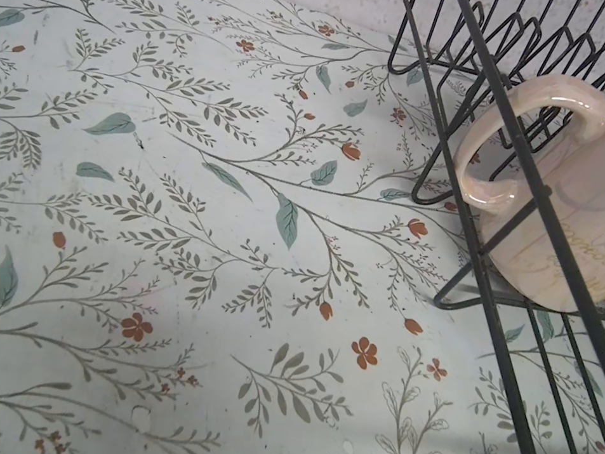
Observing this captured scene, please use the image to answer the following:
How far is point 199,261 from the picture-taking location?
243mm

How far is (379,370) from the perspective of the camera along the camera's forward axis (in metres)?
0.245

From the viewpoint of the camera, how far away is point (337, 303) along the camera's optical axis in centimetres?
25.9

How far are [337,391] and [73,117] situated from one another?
22.8 centimetres

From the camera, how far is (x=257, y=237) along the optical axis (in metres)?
0.265

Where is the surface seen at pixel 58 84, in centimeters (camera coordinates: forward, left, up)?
(28.0, 16.7, 9.0)

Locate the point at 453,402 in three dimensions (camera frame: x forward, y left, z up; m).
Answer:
(0.249, -0.085, -0.095)

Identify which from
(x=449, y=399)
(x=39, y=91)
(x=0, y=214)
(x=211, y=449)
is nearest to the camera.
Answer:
(x=211, y=449)

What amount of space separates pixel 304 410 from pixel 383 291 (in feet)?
0.298

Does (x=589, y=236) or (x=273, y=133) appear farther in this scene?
(x=273, y=133)

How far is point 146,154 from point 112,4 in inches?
5.99

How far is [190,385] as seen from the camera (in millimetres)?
206

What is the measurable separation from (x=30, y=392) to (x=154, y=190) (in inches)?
4.88

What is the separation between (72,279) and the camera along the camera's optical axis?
21.4cm

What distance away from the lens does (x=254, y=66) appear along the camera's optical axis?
13.94 inches

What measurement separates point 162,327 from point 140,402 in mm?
36

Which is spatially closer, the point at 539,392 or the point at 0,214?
the point at 0,214

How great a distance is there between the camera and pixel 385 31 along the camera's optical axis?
0.487m

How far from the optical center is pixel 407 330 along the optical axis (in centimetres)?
26.5

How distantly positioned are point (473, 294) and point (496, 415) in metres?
0.074

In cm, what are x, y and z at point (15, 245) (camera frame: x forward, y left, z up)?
(21.4, 15.2, -0.9)

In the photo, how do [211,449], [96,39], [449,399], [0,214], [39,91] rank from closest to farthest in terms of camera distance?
1. [211,449]
2. [0,214]
3. [449,399]
4. [39,91]
5. [96,39]

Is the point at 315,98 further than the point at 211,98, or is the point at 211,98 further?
the point at 315,98
